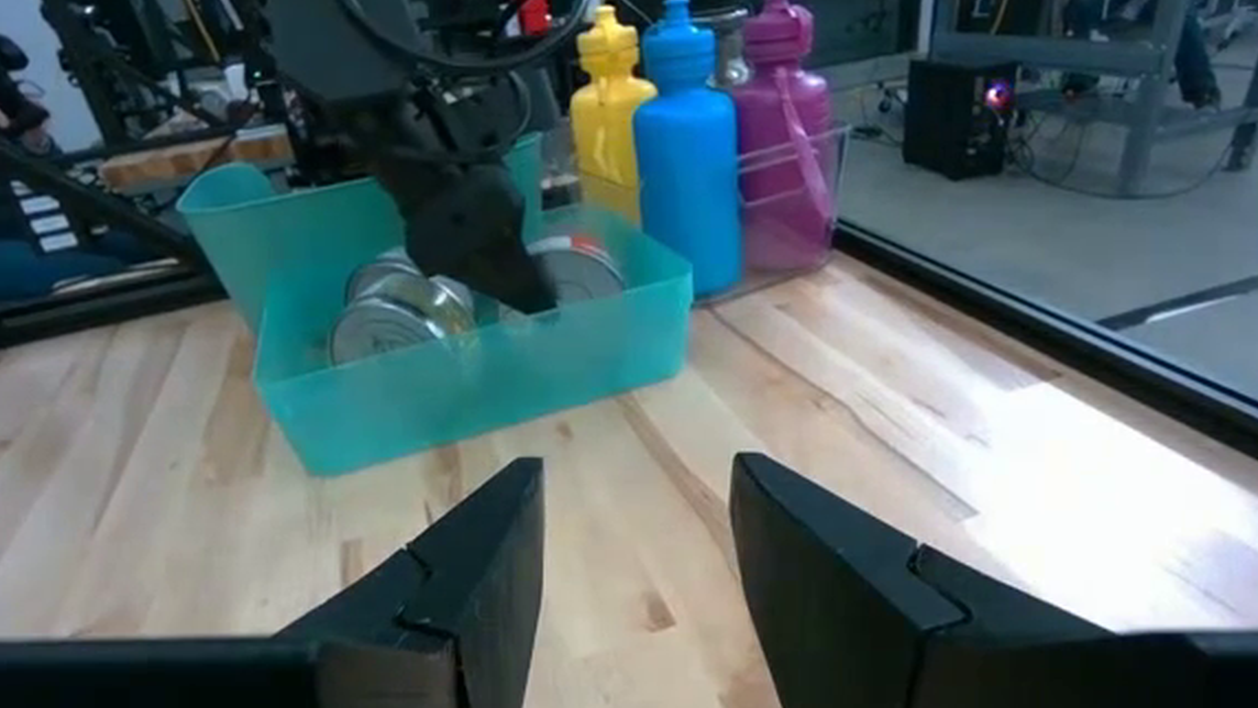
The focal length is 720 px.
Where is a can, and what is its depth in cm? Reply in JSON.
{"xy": [407, 313], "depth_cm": 39.4}
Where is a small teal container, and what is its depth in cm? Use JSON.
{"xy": [383, 407], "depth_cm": 38.8}
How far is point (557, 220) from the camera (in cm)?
58.4
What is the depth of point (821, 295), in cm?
52.0
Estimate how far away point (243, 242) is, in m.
0.50
